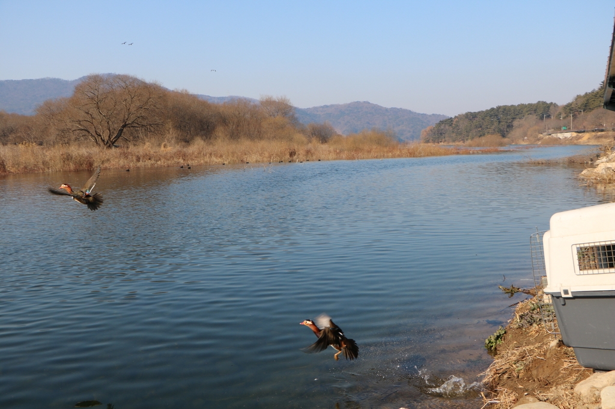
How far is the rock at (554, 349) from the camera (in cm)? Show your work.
Opposite edges: (561, 340), (545, 357)
Actual size: about 23.2 cm
Size in pixels = sqrt((561 - 545)^2 + (357 - 340)^2) = 23 px
Focal length: about 510 px
Distance = focal length * actual size / size in pixels = 510 * 23.2 / 23 = 514.4 cm
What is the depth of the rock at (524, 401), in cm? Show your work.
Opposite edges: (512, 407), (539, 400)
Actual size: about 24.5 cm
Size in pixels = sqrt((539 - 512)^2 + (407 - 400)^2) = 28 px
Distance = focal length * actual size / size in pixels = 510 * 24.5 / 28 = 446.2 cm
